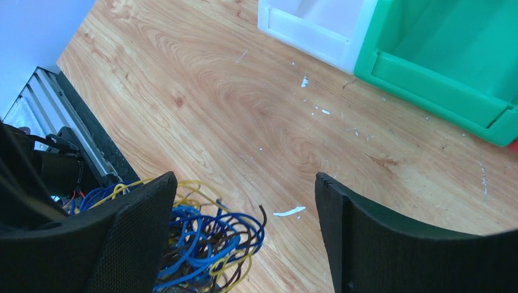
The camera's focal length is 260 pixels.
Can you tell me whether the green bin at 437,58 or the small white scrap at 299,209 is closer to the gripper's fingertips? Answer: small white scrap
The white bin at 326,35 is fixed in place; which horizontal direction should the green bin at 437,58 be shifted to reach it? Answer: left
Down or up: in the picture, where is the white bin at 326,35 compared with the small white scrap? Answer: up
